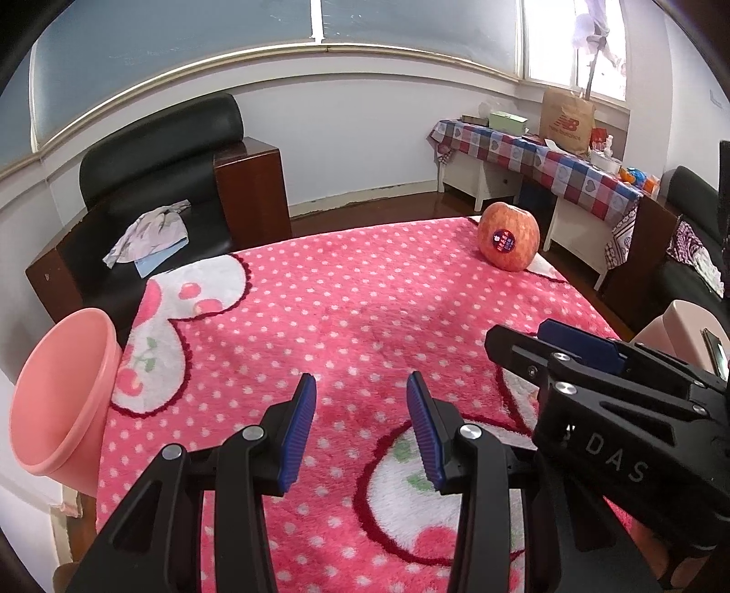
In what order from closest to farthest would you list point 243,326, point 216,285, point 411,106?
point 243,326 → point 216,285 → point 411,106

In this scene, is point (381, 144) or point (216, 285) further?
point (381, 144)

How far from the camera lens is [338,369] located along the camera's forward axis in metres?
0.214

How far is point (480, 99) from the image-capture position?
1.452m

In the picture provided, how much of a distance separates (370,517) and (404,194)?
1.882 metres

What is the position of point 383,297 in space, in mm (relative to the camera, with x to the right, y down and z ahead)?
(20, -12, 273)

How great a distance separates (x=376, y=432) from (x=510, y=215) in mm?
254

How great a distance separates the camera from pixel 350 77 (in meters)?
1.116

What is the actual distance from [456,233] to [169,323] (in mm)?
366

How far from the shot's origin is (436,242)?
33.5cm

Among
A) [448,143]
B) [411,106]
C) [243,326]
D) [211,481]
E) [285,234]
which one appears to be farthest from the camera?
[448,143]

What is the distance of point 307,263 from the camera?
31.0 cm

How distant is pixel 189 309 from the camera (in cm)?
26.4

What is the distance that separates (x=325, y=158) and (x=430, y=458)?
1602 mm

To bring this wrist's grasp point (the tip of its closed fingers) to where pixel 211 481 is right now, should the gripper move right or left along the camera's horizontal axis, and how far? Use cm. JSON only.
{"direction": "left", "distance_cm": 4.3}

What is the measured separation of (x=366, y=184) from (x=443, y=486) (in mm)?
1749

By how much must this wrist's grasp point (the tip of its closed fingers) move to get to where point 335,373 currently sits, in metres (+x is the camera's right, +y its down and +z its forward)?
(-0.021, 0.014, 0.081)

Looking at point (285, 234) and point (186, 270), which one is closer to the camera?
point (186, 270)

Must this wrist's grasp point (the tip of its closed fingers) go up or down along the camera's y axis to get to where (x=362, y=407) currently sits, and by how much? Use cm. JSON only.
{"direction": "down", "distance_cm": 3.4}

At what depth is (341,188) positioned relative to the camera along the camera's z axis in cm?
156.3

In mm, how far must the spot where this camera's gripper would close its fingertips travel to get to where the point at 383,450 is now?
67

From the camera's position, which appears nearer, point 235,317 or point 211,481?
point 211,481

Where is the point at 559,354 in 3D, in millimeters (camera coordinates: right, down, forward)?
(73, 17, 85)

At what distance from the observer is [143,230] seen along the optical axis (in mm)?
691

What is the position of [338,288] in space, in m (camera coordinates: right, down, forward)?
(-0.025, -0.021, 0.283)

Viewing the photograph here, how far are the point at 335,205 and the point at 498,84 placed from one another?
60.78 inches

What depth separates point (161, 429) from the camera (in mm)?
167
